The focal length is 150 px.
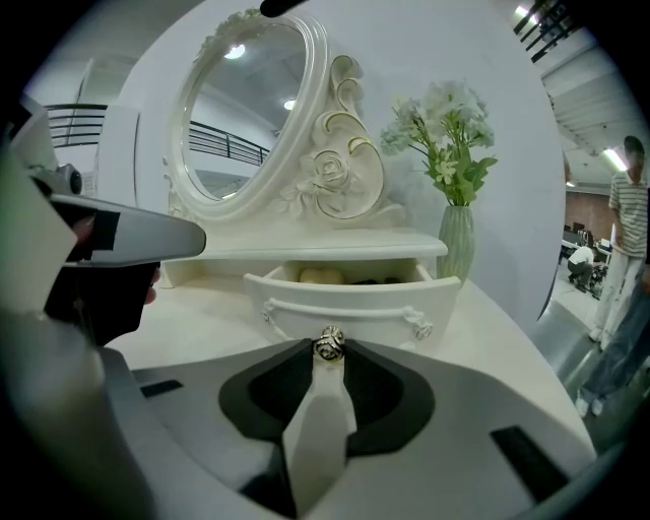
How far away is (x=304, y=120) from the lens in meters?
0.198

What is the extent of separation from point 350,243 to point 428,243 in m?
0.069

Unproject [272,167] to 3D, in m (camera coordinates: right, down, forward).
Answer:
(-0.098, -0.165, 0.237)

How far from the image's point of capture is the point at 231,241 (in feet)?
1.050

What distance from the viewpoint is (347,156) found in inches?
8.57

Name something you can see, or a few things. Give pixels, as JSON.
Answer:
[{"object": "drawer", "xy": [349, 298]}]

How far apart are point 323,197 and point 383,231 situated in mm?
111

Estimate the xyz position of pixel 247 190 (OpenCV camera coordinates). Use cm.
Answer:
(-15.8, -13.7, 26.3)

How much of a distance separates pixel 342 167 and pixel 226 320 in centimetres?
28.4

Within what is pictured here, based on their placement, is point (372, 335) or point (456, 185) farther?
point (456, 185)

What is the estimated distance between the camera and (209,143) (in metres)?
2.640

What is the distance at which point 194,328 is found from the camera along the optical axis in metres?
0.174

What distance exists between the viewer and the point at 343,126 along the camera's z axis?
198mm

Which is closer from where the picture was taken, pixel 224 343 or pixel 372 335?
pixel 372 335

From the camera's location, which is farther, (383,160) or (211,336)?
(383,160)

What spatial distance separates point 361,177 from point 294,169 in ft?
0.384

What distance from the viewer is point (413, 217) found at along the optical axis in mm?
265

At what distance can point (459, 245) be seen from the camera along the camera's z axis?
0.167m
